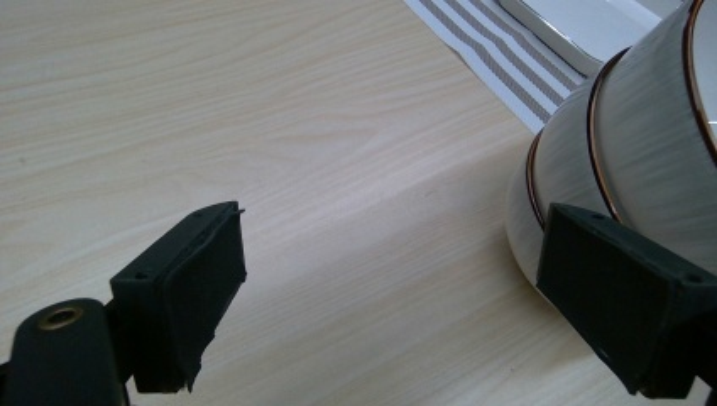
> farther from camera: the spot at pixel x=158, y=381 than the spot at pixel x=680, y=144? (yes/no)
No.
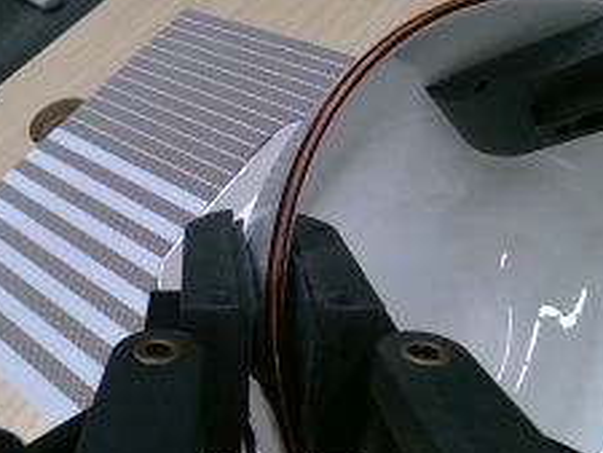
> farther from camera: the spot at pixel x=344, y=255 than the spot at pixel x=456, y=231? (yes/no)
No.
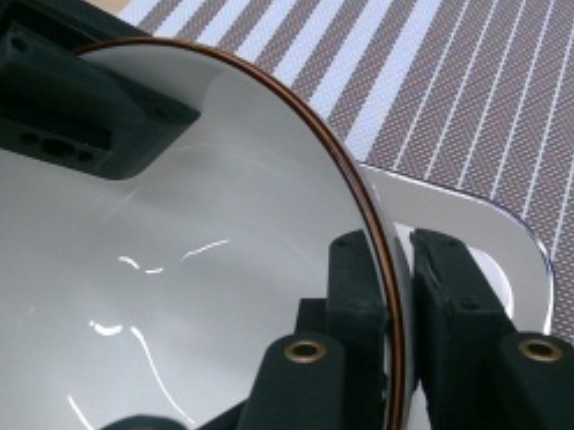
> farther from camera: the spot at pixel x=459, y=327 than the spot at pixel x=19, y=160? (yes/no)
No.
